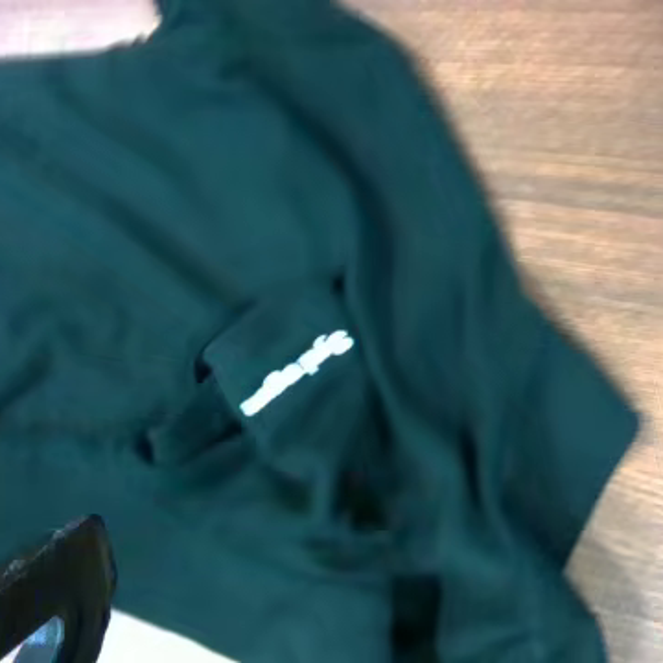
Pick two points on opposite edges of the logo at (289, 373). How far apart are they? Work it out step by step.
Real size ≈ 6.3 cm
Edge pixels: (239, 409), (348, 333)
Apparent size = √((348 - 239)² + (409 - 333)²) = 133 px
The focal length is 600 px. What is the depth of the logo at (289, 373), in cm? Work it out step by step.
Distance from the camera = focal length × real size / apparent size = 600 × 6.3 / 133 = 28.4 cm
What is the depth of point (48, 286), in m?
0.341
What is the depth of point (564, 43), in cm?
28.5
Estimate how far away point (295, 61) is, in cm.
31.5
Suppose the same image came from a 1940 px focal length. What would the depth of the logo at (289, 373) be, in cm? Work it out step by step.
Distance from the camera = focal length × real size / apparent size = 1940 × 6.3 / 133 = 91.9 cm
